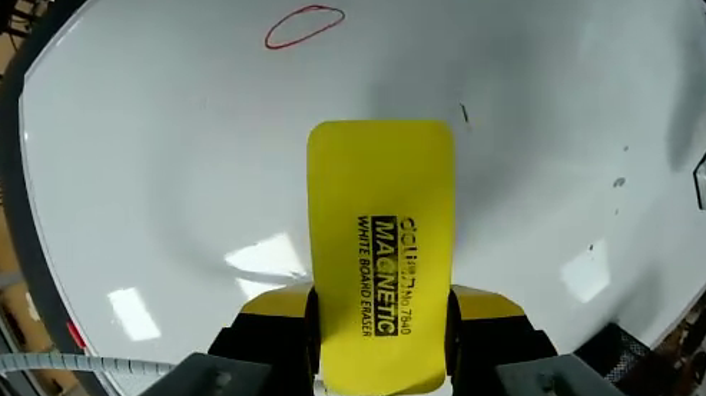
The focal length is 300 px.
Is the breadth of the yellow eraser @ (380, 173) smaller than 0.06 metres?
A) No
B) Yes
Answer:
B)
